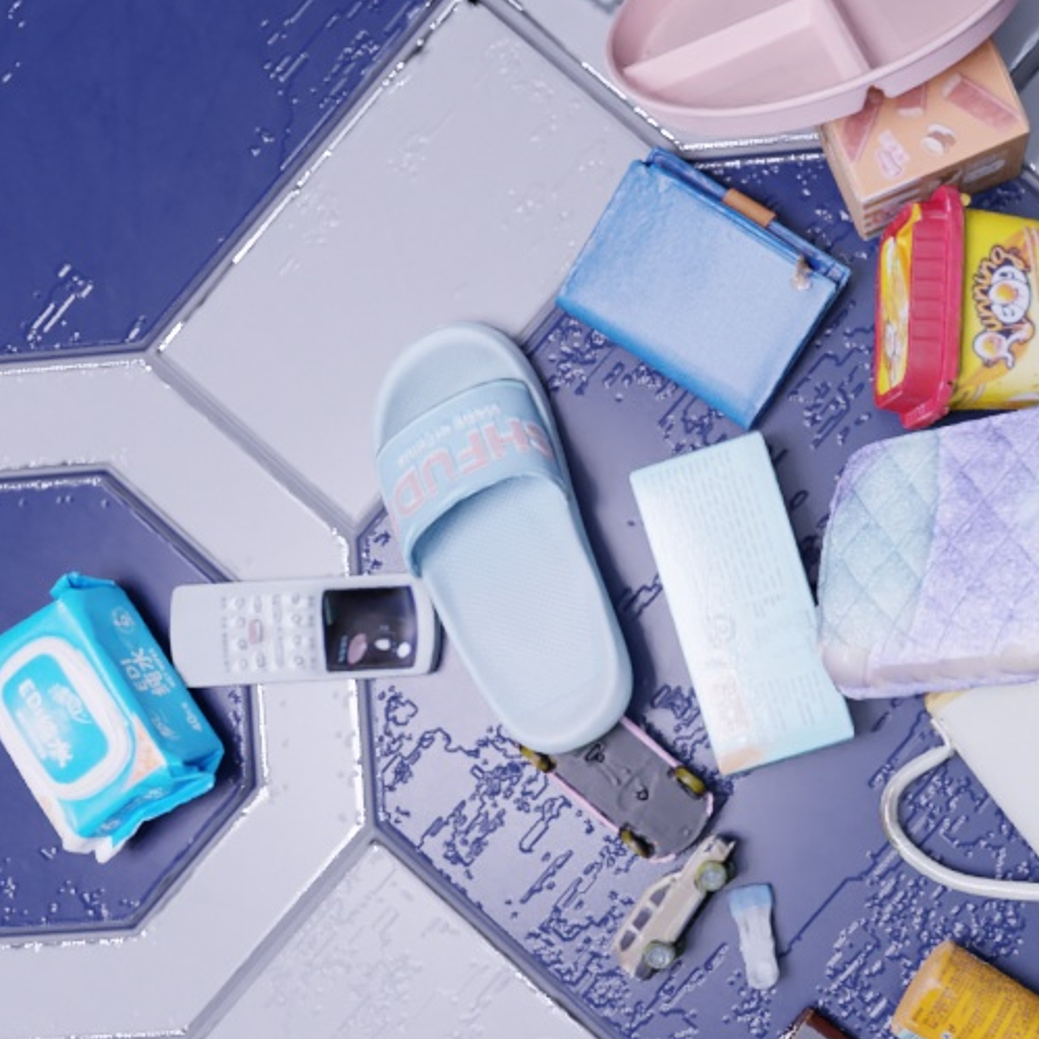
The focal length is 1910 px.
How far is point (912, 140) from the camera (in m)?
0.961
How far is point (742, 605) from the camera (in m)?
0.997
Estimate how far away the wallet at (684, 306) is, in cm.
103.5
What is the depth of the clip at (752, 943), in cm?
103.4
